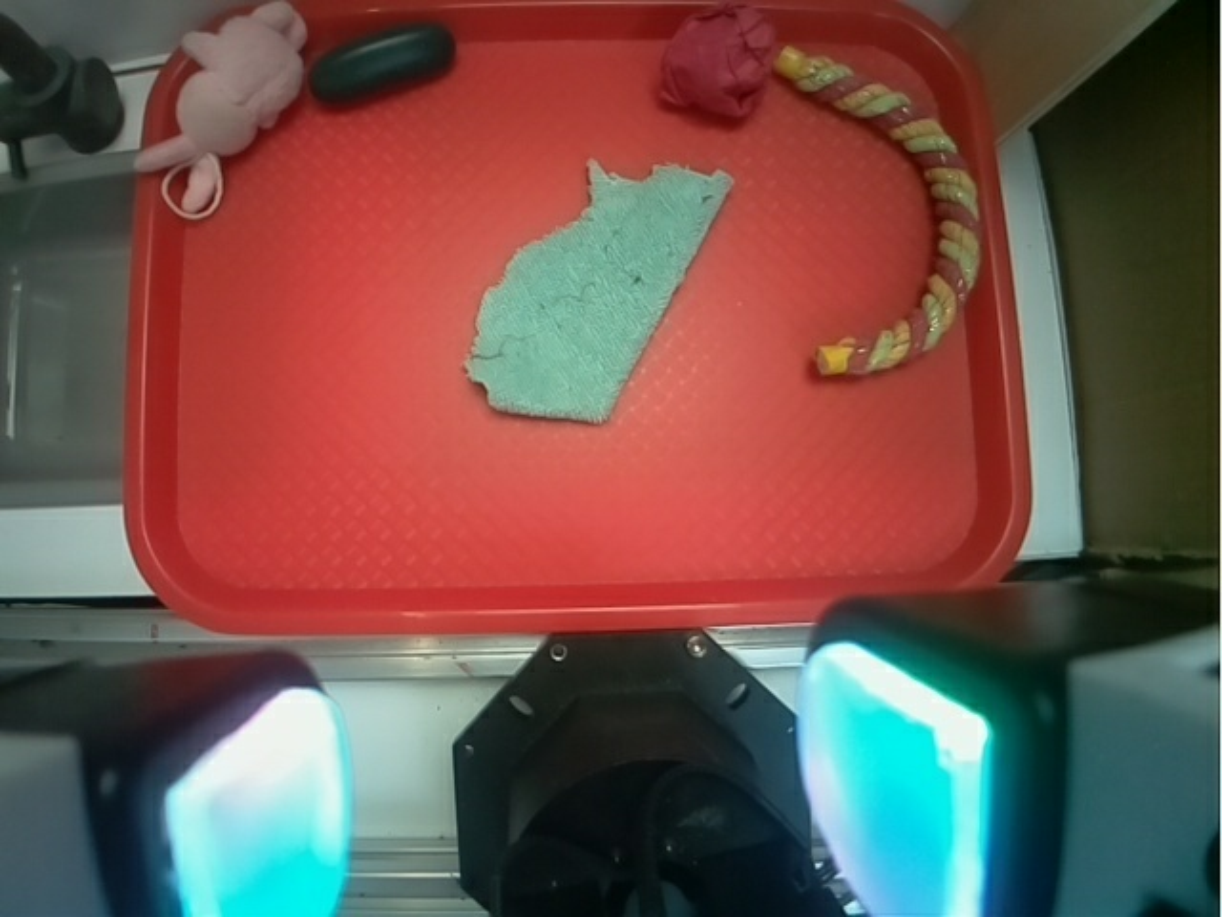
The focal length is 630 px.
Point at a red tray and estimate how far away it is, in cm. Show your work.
Location: (575, 554)
Edge pixels: (130, 317), (1014, 317)
Size in the image = 1014 - 130 = 884 px
Physical size ≈ 41.4 cm
Depth = focal length * physical size / size in the image = 630 * 41.4 / 884 = 29.5 cm
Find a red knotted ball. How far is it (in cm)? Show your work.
Location: (715, 62)
Edge pixels: (666, 45), (770, 71)
Size in the image = sqrt((770 - 666)^2 + (71 - 45)^2) = 107 px
Physical size ≈ 4.9 cm
Depth = focal length * physical size / size in the image = 630 * 4.9 / 107 = 28.9 cm
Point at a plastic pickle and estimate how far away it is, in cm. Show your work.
Location: (382, 62)
Edge pixels: (309, 87), (452, 39)
Size in the image = sqrt((452 - 309)^2 + (87 - 39)^2) = 151 px
Physical size ≈ 7.2 cm
Depth = focal length * physical size / size in the image = 630 * 7.2 / 151 = 30.0 cm
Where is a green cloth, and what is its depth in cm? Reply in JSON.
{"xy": [590, 306], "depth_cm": 29.0}
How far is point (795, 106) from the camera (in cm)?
30.5
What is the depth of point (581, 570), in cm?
28.6
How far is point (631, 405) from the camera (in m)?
0.291
